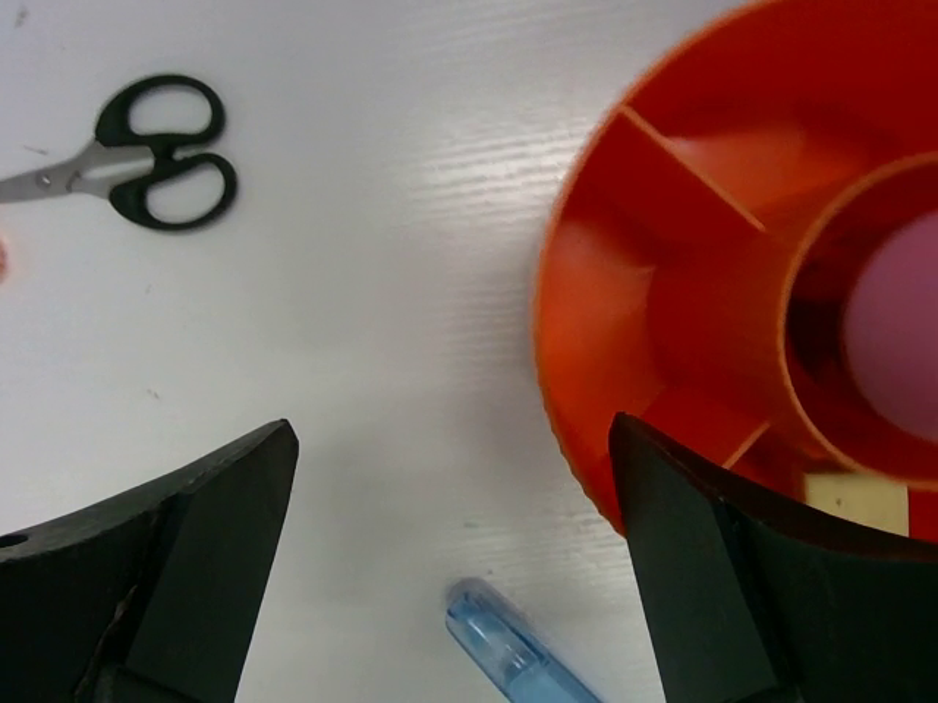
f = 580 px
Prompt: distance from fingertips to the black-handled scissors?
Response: 18.3 centimeters.

